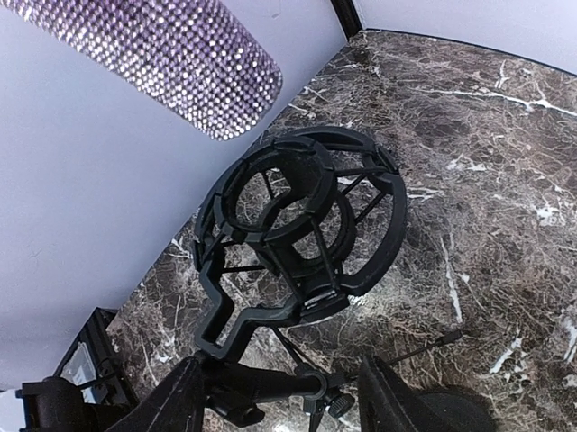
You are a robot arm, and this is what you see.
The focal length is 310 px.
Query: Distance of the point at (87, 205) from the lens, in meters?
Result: about 0.383 meters
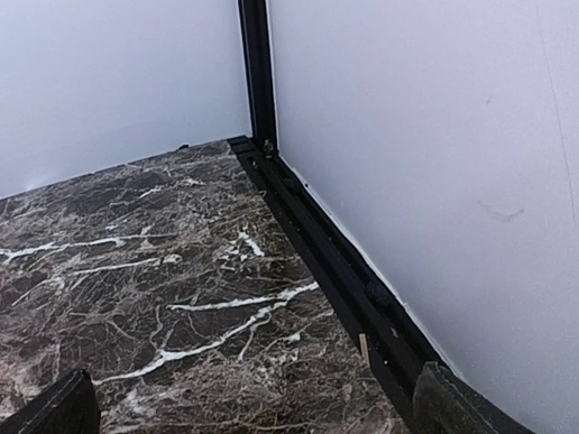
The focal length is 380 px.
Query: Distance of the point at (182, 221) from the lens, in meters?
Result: about 0.373 meters
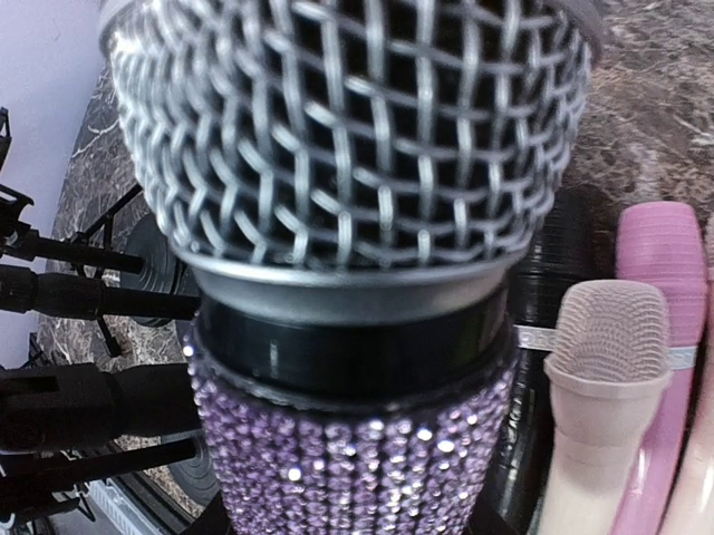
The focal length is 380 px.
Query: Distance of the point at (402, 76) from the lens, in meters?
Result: about 0.039 meters
